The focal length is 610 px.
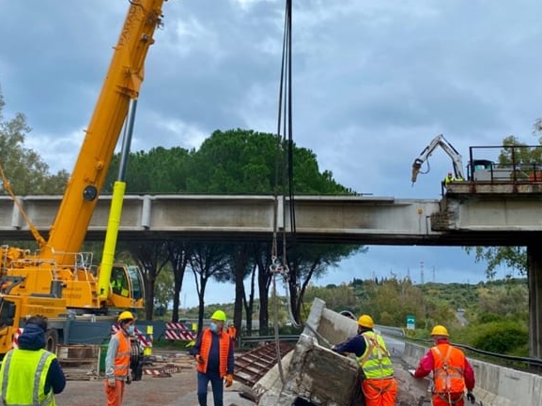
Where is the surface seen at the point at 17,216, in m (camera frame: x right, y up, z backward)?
(-11.25, -0.59, -26.62)

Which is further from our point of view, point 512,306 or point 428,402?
point 512,306

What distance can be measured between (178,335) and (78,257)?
6.95m

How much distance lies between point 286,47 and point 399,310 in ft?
201

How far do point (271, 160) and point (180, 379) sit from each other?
2008 cm

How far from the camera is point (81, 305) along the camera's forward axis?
1713cm

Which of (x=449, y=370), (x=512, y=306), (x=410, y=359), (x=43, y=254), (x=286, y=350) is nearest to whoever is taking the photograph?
(x=449, y=370)

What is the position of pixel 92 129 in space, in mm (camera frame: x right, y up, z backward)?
(-5112, 2097, -17188)

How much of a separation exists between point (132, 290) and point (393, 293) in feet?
177

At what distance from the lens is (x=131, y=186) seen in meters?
36.7

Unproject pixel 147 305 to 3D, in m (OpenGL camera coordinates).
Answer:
(-7.20, -5.98, -35.51)

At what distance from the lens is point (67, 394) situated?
12.4m

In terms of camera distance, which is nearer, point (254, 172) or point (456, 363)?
point (456, 363)

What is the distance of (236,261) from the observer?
3896 centimetres

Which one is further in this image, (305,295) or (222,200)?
(305,295)

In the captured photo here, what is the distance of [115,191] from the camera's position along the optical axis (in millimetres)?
16955

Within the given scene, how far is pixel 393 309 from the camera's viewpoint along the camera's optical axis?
66.3m

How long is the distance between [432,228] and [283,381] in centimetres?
1696

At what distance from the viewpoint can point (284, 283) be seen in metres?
9.37

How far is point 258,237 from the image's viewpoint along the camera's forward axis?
27.7 m

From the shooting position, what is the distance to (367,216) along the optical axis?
81.5 feet

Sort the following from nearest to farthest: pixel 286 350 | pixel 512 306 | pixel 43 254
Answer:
pixel 286 350 < pixel 43 254 < pixel 512 306

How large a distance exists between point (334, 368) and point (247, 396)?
164cm
